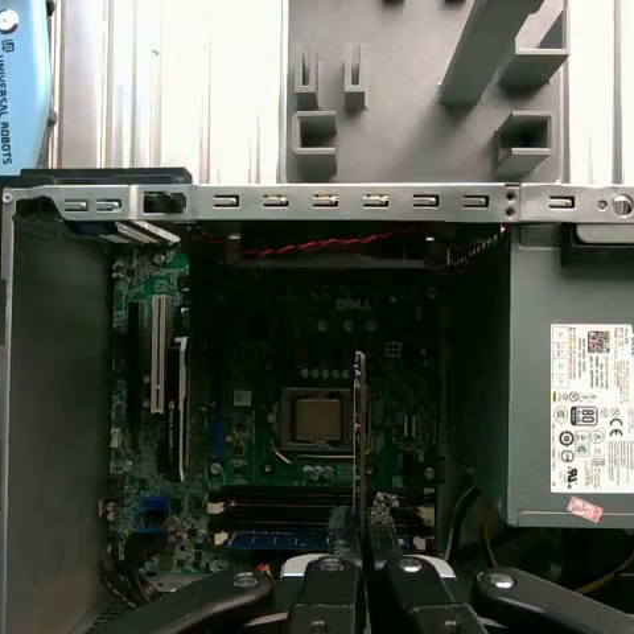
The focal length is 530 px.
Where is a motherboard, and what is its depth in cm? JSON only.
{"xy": [233, 465], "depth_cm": 38.6}
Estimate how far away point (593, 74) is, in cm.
39.7
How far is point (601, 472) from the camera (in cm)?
23.8
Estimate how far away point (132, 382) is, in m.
0.385
